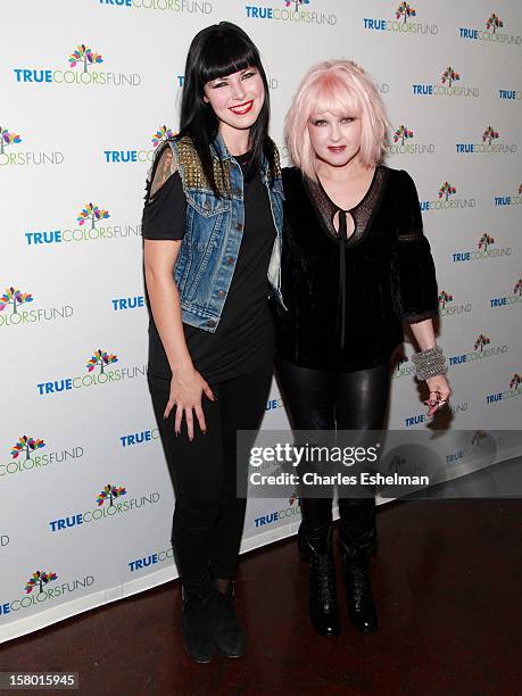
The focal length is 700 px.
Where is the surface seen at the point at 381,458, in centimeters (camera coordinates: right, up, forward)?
(51, -47, 296)

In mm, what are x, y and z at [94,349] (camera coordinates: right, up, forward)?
(-512, -5, 2172)

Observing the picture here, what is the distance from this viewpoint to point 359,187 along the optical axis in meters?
1.97

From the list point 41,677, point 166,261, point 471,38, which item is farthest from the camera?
point 471,38

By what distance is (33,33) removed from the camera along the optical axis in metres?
1.87

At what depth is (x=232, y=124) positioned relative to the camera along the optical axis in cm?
175

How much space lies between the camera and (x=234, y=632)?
210cm

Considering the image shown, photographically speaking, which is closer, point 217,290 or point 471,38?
point 217,290

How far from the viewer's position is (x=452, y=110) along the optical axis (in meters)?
2.78

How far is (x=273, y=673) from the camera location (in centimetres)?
202

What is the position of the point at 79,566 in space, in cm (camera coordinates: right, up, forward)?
(-59, -71, 230)

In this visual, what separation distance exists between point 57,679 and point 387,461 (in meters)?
1.55

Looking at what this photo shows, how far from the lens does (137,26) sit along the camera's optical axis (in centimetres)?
202

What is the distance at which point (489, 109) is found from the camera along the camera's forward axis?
9.51 ft

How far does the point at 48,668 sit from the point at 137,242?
1.29 metres

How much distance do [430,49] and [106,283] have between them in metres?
1.54

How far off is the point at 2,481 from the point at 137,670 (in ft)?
2.22

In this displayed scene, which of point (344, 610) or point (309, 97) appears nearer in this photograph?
point (309, 97)

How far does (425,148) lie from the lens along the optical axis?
108 inches

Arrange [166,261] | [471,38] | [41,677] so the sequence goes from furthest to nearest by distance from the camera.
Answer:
[471,38] → [41,677] → [166,261]

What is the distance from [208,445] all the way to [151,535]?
0.72 m

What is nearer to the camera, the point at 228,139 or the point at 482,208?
the point at 228,139

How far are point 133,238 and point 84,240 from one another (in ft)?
0.51
